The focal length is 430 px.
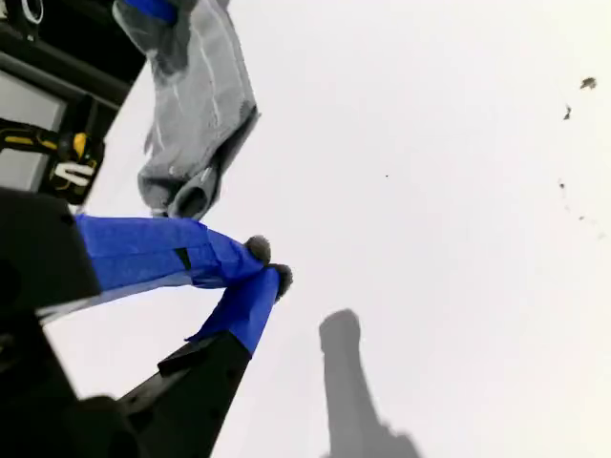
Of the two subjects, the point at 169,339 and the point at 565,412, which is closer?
the point at 565,412

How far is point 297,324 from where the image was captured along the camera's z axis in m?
0.173

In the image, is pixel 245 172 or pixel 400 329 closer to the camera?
pixel 400 329

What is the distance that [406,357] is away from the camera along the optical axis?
0.419 feet

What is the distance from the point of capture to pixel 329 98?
0.207 metres

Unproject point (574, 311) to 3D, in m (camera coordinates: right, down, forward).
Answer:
(0.059, 0.018, 0.096)

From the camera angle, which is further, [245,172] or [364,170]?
[245,172]

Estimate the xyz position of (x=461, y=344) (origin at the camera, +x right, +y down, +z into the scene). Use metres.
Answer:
(0.040, 0.031, 0.115)

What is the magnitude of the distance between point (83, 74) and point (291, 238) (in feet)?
6.012

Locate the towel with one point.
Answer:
[196,106]

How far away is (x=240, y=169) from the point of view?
0.873 feet

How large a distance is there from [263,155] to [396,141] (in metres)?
0.105

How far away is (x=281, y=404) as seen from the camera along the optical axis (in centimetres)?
16.6

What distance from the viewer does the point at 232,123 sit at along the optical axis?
0.953 ft

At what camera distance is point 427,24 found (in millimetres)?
166

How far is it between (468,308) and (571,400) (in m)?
0.032

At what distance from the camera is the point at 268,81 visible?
0.894 ft
